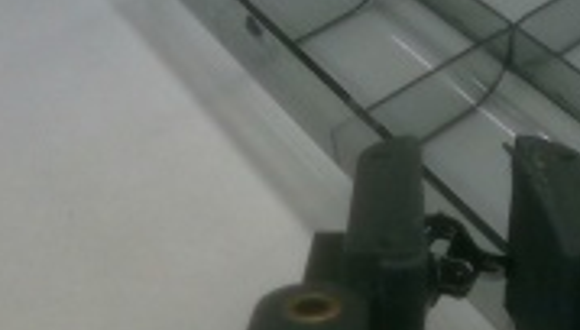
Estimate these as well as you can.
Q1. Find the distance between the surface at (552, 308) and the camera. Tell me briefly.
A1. Somewhere near 0.075 metres.

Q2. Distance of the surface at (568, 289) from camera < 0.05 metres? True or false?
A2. False

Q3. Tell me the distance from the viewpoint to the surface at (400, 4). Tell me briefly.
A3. About 0.232 metres.

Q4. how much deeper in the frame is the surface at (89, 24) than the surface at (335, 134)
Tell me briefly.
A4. Roughly 0.081 metres farther from the camera.

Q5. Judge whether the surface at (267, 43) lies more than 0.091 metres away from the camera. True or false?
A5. True

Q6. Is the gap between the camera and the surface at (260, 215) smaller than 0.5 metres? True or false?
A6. True

